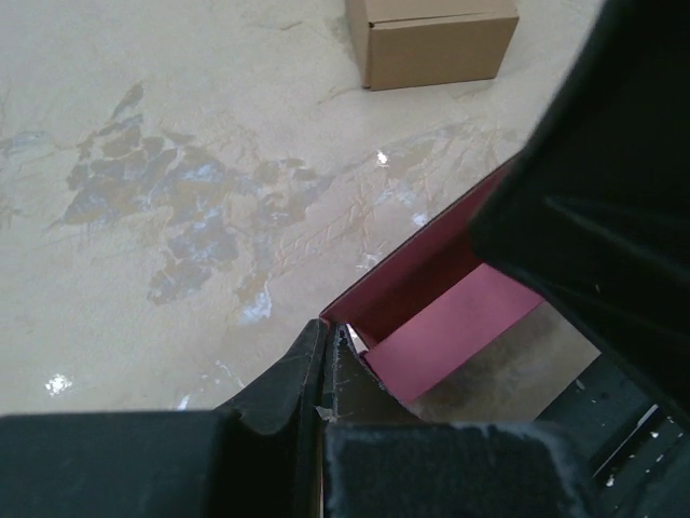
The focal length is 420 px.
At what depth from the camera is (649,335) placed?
79mm

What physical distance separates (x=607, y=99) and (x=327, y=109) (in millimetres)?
252

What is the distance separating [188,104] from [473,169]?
205 millimetres

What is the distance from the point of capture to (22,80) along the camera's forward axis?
0.311 meters

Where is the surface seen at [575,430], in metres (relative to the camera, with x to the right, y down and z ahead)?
(0.115, 0.087, 0.215)

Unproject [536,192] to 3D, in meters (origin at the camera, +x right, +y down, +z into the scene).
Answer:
(0.038, -0.014, 0.087)

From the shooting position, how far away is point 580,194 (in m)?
0.078

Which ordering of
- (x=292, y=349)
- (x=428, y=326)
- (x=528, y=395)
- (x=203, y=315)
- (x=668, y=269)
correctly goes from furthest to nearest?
(x=203, y=315), (x=528, y=395), (x=428, y=326), (x=292, y=349), (x=668, y=269)

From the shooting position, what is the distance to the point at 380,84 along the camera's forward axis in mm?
292

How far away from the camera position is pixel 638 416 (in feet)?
0.706

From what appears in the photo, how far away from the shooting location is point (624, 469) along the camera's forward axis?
20.3cm

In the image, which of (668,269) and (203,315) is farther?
(203,315)

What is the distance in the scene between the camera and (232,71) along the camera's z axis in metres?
0.308

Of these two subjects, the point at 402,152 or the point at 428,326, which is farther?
the point at 402,152

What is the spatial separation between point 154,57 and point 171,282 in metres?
0.186

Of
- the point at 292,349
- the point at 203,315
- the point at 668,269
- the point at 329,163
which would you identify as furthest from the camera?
the point at 329,163

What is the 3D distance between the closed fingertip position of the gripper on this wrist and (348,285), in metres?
0.097

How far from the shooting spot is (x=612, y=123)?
0.210 feet

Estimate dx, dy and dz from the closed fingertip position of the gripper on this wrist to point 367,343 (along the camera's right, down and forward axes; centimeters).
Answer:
(1.4, 0.5, 0.3)

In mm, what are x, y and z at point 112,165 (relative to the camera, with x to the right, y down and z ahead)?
(-161, -65, 280)

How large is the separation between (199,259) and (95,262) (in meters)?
0.065

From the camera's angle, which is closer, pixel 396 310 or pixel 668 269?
pixel 668 269

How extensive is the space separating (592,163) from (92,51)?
0.376m

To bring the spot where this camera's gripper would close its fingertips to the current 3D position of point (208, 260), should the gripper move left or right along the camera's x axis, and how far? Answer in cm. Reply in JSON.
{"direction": "left", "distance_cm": 7.8}

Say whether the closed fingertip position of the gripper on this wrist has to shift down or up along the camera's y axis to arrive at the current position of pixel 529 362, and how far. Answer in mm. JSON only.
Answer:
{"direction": "down", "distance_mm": 29}

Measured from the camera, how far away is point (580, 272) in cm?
8.8

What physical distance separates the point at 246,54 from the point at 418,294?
25.4 cm
